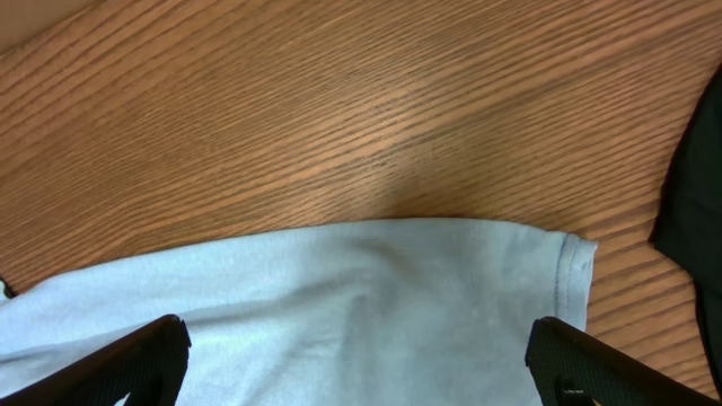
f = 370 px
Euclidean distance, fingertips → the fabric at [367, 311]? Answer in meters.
0.135 meters
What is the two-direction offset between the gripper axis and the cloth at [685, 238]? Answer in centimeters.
right by 17.4 centimeters / down by 2.7 centimeters
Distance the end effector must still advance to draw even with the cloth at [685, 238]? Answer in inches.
3.8 inches
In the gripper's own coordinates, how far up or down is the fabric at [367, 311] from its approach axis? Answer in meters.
down by 0.084 meters
